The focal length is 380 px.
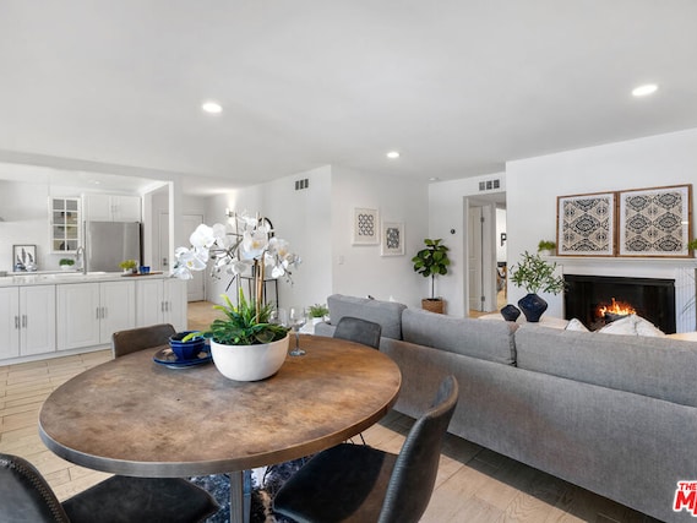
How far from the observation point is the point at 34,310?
4.25 metres

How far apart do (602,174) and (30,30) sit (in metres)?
5.32

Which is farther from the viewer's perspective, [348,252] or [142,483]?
[348,252]

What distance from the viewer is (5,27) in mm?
1968

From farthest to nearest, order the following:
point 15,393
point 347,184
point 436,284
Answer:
point 436,284
point 347,184
point 15,393

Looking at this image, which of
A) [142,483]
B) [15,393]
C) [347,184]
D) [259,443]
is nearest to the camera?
[259,443]

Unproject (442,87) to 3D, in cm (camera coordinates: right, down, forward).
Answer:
(70, -129, 281)

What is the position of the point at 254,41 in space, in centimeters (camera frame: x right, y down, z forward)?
(-54, -126, 214)

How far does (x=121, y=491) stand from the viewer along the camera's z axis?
120 centimetres

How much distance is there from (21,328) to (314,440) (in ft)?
15.8

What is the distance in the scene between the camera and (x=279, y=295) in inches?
256

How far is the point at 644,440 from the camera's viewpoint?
164cm

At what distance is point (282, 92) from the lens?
9.31 feet

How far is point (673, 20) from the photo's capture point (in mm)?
2038

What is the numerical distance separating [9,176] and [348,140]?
543 cm

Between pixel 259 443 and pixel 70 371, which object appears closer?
pixel 259 443

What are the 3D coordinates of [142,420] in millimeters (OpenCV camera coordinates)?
(-603, 466, 1089)

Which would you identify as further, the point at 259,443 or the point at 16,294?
the point at 16,294

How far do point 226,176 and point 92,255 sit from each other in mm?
2639

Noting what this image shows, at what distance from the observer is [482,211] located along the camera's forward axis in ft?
24.0

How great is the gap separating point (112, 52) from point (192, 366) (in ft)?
6.41

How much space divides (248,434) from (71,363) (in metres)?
4.38

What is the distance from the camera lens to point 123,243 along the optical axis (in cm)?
651
